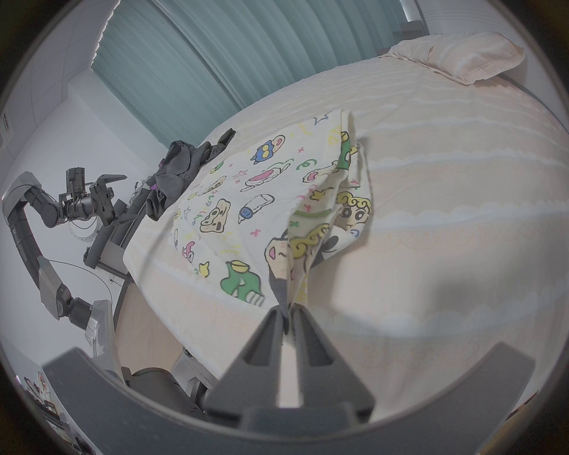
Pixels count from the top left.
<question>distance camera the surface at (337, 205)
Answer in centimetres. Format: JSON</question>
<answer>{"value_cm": 11.7}</answer>
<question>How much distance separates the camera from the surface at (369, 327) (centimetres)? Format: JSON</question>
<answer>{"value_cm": 7.8}</answer>
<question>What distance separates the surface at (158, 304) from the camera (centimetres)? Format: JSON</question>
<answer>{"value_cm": 20.1}</answer>
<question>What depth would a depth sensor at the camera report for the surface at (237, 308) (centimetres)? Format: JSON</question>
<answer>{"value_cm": 13.0}</answer>
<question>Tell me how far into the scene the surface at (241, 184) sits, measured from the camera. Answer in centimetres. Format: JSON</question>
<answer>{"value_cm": 17.2}</answer>
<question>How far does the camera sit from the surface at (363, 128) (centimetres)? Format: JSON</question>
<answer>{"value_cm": 18.4}</answer>
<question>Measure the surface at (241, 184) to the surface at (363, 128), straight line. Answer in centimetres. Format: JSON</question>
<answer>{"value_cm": 19.0}</answer>
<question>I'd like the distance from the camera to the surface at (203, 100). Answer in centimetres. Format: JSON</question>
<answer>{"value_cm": 129.4}</answer>
